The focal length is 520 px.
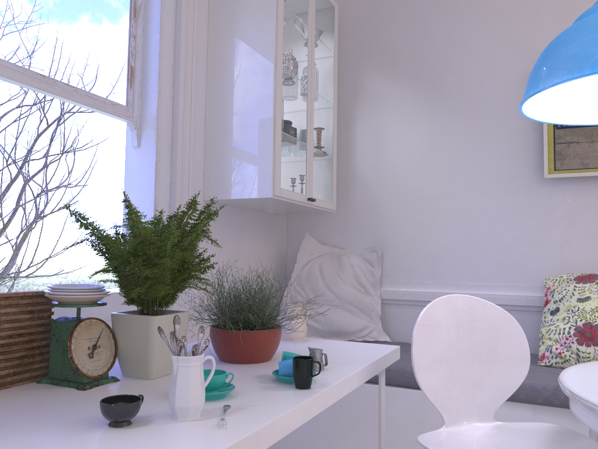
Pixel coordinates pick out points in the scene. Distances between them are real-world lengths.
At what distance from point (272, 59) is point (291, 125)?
0.33 metres

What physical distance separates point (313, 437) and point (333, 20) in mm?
2361

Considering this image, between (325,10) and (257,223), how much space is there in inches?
51.7

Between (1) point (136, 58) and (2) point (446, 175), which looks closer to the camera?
(1) point (136, 58)

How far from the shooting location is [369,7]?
10.8 feet

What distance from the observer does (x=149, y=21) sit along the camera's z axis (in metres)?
2.39

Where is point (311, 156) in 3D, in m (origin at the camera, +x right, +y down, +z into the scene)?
(0.07, -0.37, 2.81)

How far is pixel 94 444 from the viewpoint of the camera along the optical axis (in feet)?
3.00

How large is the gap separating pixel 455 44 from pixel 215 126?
152 cm

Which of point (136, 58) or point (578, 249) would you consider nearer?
point (136, 58)

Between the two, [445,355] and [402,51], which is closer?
[445,355]

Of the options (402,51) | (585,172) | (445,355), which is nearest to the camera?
(445,355)

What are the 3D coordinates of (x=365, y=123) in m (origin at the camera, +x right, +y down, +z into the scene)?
(0.42, -0.63, 3.24)

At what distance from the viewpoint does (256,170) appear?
246 centimetres

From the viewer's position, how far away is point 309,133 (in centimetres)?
279

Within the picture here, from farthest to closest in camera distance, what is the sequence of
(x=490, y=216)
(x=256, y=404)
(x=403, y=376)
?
(x=490, y=216) > (x=403, y=376) > (x=256, y=404)

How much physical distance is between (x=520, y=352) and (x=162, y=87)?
1.83 m

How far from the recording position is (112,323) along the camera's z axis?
1.43 metres

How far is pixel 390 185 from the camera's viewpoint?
315 cm

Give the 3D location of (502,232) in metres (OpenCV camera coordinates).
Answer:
(1.12, 0.05, 2.86)

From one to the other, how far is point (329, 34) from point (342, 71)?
0.31 metres

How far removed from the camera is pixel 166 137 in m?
2.38

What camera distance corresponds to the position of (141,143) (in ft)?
7.74
